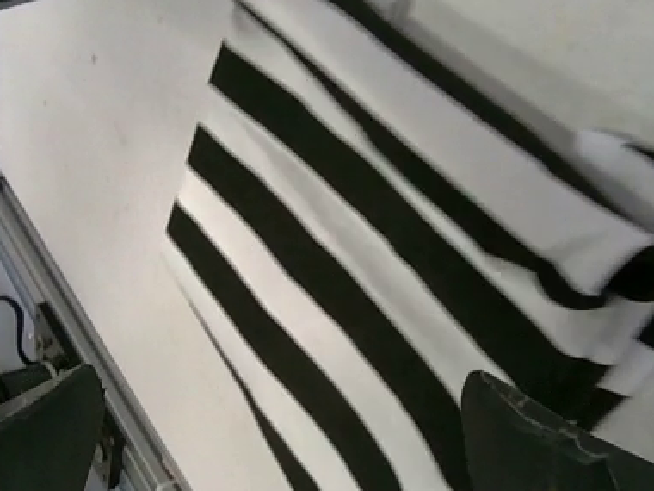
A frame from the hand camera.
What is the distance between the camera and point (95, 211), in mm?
511 mm

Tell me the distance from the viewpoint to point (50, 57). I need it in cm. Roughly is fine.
54 cm

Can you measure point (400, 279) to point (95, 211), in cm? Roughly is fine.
35 cm

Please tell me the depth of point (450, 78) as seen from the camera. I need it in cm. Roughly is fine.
22 cm

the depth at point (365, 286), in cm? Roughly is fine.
25 cm

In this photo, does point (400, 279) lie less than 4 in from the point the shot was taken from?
no

